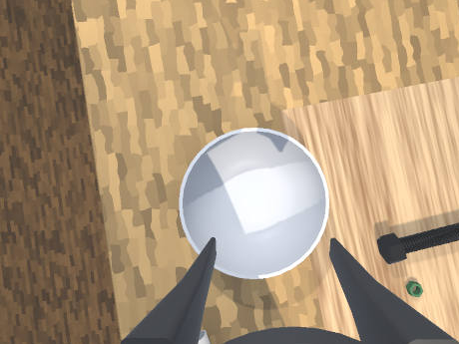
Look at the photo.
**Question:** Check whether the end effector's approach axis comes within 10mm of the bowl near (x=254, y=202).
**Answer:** No

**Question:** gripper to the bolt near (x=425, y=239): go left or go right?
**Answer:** Right

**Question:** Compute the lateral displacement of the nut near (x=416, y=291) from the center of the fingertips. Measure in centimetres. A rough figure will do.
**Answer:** 15cm to the right

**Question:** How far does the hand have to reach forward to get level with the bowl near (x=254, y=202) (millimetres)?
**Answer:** 99mm

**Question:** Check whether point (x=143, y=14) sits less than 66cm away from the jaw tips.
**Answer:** Yes

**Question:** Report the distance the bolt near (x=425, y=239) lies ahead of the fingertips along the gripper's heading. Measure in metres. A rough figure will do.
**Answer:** 0.08m

